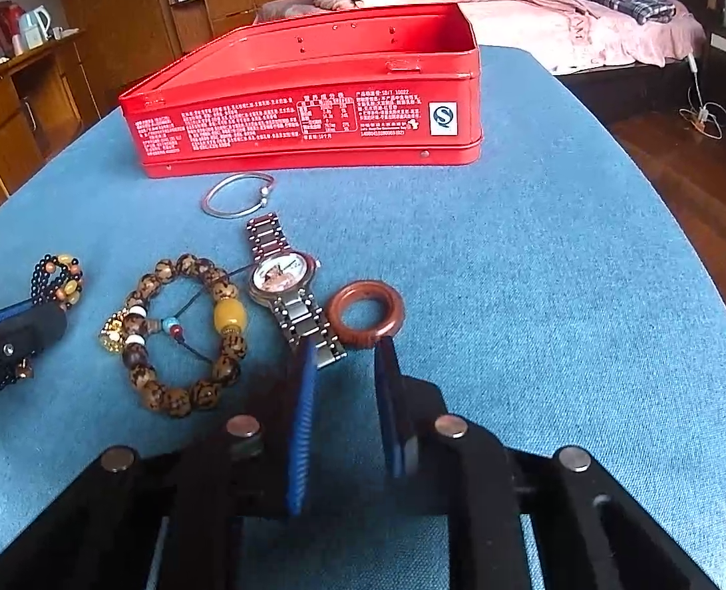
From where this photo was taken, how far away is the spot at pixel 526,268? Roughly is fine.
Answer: 167mm.
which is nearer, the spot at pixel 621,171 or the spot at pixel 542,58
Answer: The spot at pixel 621,171.
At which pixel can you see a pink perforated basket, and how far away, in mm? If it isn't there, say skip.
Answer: skip
